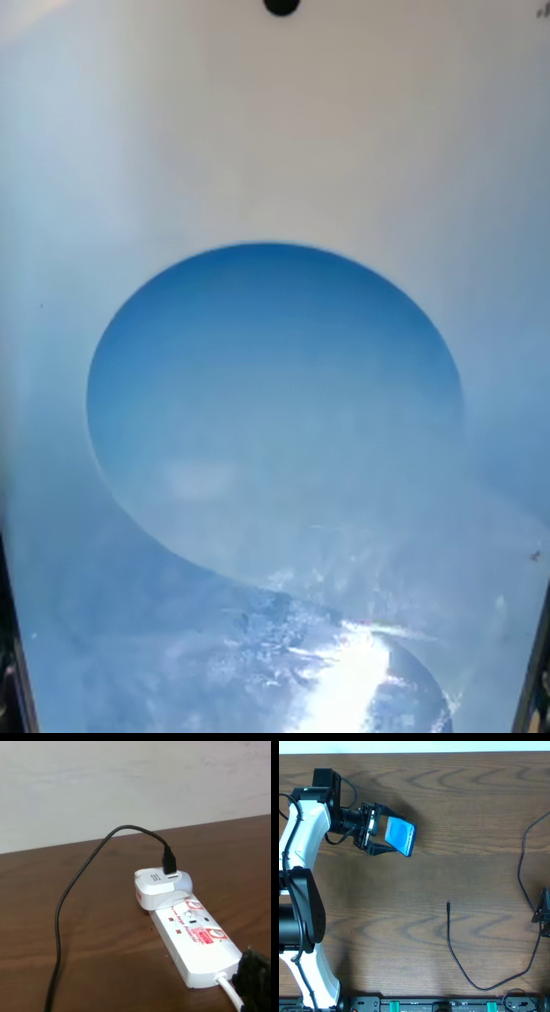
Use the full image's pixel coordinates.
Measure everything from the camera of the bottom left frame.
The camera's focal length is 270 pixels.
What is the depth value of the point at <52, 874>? 491 mm
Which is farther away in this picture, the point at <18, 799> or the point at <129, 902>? the point at <18, 799>
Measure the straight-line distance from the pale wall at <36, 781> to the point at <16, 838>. 130 mm
